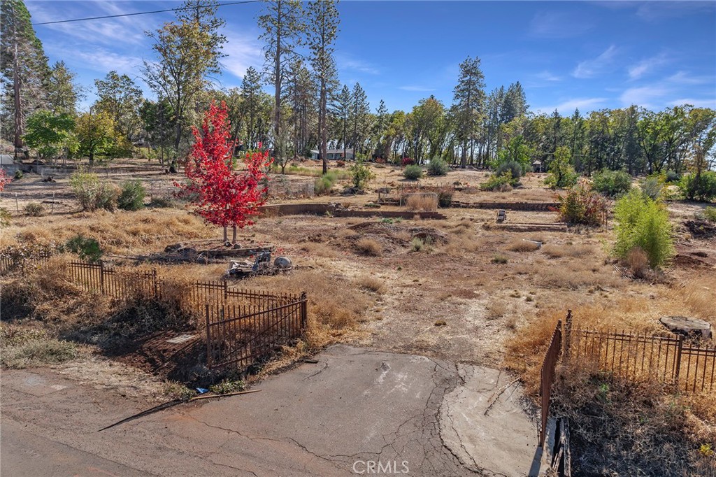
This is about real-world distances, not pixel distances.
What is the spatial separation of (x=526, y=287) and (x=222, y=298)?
8.09m

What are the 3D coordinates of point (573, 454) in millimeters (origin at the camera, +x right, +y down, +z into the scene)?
(2670, 2679, 5348)

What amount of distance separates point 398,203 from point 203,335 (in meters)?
22.5

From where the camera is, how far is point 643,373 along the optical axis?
20.3ft

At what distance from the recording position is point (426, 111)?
6750cm

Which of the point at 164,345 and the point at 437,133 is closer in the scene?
the point at 164,345

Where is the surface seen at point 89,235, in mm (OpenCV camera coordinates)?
(-9510, -111, 15281)

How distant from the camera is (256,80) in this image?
55.0 m

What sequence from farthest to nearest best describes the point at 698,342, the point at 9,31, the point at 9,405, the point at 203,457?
the point at 9,31 > the point at 698,342 > the point at 9,405 > the point at 203,457

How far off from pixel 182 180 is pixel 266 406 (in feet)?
98.0

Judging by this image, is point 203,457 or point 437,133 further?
point 437,133

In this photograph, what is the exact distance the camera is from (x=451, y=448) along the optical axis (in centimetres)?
529

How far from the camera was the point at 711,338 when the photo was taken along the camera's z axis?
7906 millimetres

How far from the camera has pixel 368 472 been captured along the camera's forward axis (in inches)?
192

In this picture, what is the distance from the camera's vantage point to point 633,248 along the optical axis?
1312cm

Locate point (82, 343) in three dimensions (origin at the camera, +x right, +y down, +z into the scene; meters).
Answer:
(-5.36, 2.05, 8.41)

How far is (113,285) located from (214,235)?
895cm

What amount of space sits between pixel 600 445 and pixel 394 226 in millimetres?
15720

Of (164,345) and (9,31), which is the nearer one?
(164,345)

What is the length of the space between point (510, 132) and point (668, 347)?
65143 millimetres

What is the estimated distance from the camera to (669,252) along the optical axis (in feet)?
41.9

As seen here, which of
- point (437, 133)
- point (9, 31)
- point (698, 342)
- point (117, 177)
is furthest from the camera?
point (437, 133)

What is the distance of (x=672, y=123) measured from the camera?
182 feet
